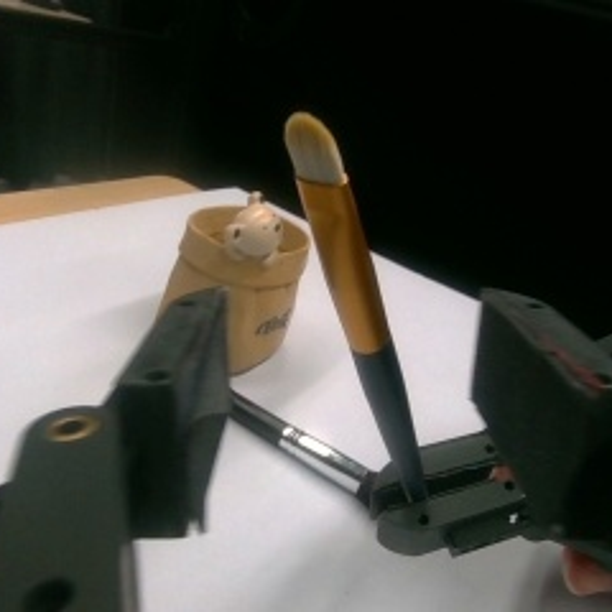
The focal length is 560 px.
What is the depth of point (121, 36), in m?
1.226
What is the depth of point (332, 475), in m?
0.270
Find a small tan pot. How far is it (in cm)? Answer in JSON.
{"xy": [261, 281], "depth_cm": 29.6}
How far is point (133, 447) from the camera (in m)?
0.074
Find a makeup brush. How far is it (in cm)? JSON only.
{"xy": [322, 179], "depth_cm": 7.2}
